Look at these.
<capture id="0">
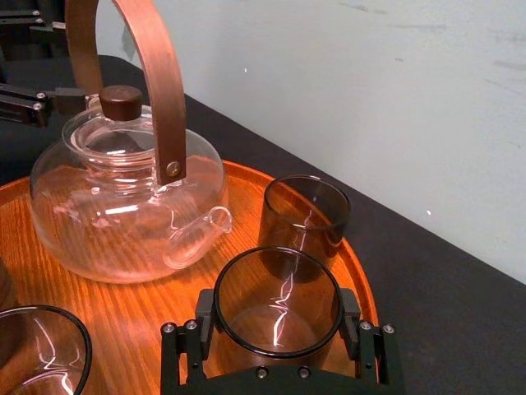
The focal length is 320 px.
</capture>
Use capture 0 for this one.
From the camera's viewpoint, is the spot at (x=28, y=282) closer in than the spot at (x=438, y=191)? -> yes
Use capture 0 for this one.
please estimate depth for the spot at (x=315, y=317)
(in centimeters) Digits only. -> 19
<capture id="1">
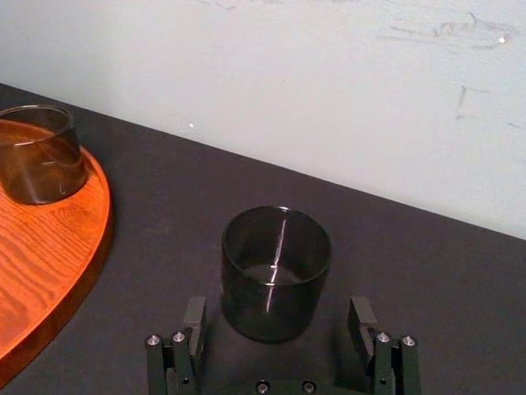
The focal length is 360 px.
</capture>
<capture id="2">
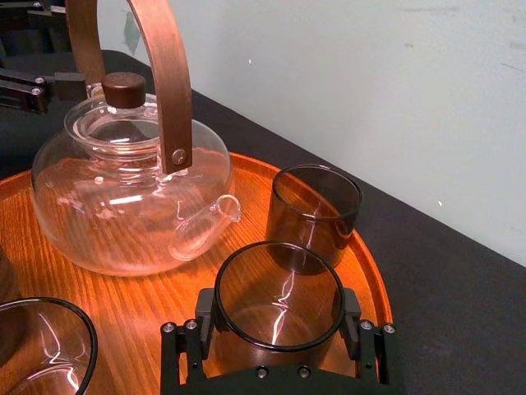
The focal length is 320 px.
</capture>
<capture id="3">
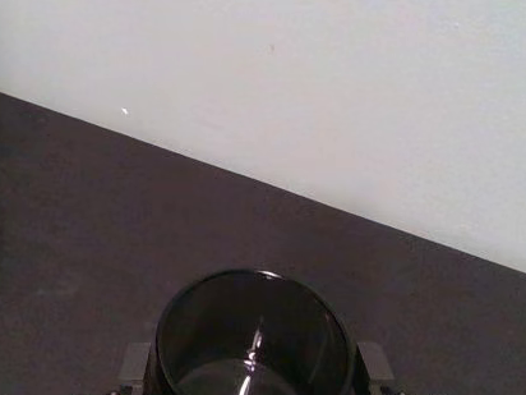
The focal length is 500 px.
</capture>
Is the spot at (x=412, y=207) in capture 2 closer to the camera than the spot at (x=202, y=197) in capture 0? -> no
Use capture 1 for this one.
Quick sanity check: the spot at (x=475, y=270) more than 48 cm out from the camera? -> no
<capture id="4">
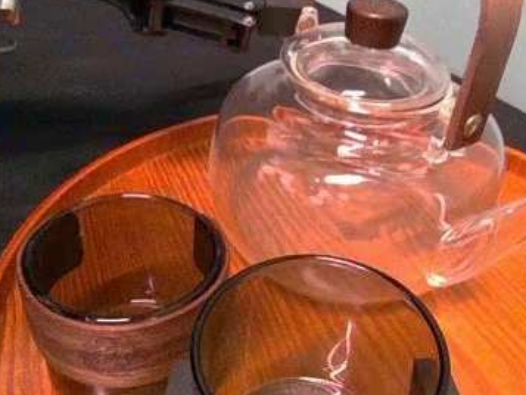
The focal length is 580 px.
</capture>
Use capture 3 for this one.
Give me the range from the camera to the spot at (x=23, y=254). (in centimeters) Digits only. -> 26
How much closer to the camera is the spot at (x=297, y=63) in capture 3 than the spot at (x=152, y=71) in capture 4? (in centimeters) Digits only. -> 16
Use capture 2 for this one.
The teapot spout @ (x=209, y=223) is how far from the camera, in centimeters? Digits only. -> 21
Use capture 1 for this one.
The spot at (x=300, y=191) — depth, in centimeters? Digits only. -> 36
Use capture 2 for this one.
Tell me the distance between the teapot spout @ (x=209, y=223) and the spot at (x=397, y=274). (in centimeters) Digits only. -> 16
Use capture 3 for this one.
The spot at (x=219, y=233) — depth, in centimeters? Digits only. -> 30
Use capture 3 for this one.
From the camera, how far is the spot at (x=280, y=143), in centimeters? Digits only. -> 34
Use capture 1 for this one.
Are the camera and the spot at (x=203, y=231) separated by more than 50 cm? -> no
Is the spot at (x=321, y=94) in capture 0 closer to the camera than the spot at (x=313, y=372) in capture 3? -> no
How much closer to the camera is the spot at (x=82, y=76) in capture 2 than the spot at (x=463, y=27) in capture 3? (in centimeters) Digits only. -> 4
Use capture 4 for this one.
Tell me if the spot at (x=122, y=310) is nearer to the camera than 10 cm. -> no
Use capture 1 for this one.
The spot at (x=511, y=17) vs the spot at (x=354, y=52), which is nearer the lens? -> spot at (x=511, y=17)
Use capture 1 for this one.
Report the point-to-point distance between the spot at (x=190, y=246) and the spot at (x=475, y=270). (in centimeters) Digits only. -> 24
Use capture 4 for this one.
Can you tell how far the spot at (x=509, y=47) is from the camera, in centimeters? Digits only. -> 20
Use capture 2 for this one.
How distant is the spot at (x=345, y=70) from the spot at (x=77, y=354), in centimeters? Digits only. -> 35
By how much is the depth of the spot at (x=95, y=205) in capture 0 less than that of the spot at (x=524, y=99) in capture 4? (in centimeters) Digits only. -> 27
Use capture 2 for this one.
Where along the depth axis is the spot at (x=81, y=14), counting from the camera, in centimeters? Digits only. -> 22
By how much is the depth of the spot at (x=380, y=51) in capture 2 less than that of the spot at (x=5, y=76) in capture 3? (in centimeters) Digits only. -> 7
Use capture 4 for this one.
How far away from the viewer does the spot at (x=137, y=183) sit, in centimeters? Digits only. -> 33
